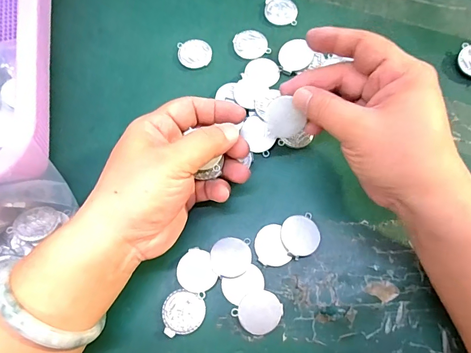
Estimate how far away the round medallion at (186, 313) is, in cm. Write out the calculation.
Edges: (183, 289), (183, 335)
True span ≈ 3.2 cm
Span in the image = 335 - 289 = 46 px
Focal length ≈ 360 px
Distance from the camera = focal length * true span / span in the image = 360 * 3.2 / 46 = 25.0 cm
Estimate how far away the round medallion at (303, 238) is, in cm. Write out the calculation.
Edges: (297, 215), (297, 258)
True span ≈ 3.2 cm
Span in the image = 258 - 215 = 43 px
Distance from the camera = focal length * true span / span in the image = 360 * 3.2 / 43 = 26.8 cm
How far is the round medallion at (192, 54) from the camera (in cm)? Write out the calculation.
Edges: (177, 54), (212, 54)
True span ≈ 3.1 cm
Span in the image = 212 - 177 = 35 px
Distance from the camera = focal length * true span / span in the image = 360 * 3.1 / 35 = 31.9 cm
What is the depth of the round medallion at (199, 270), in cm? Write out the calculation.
Edges: (196, 247), (196, 294)
True span ≈ 3.3 cm
Span in the image = 294 - 247 = 47 px
Distance from the camera = focal length * true span / span in the image = 360 * 3.3 / 47 = 25.3 cm
